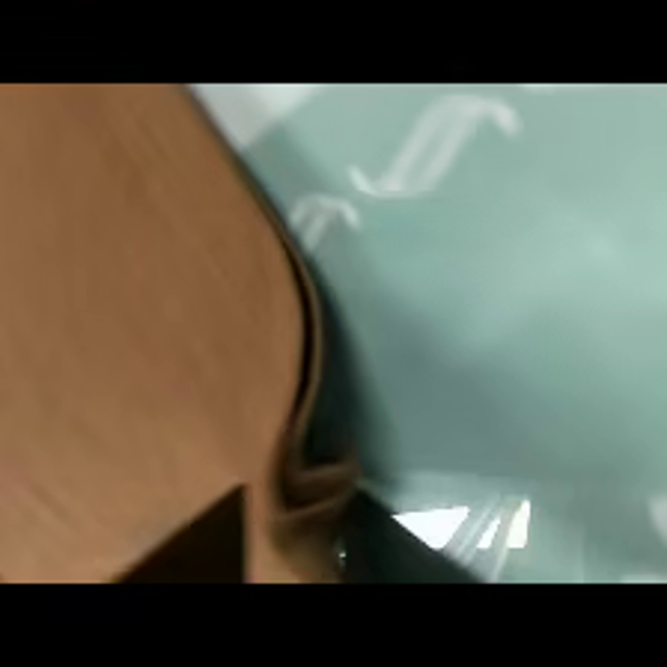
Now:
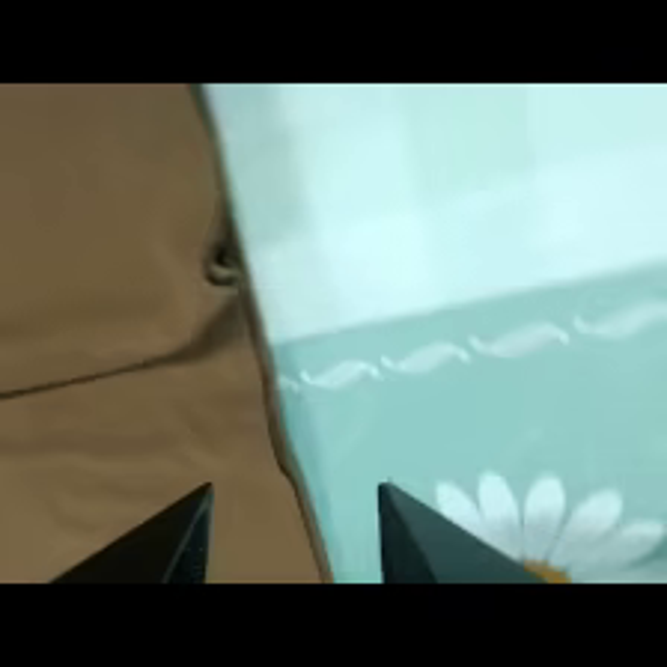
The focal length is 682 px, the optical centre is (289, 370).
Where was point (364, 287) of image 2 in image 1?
out of view
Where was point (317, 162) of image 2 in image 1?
out of view
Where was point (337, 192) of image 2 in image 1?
out of view
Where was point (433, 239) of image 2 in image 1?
out of view
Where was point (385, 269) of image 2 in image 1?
out of view
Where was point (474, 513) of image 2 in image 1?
out of view
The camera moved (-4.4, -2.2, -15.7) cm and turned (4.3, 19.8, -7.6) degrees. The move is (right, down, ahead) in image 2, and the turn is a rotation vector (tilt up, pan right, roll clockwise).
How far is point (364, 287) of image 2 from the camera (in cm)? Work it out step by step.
In image 1: out of view, so can't triangulate
Estimated depth ≈ 27.1 cm
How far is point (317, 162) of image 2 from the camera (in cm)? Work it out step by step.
In image 1: out of view, so can't triangulate
Estimated depth ≈ 25.8 cm
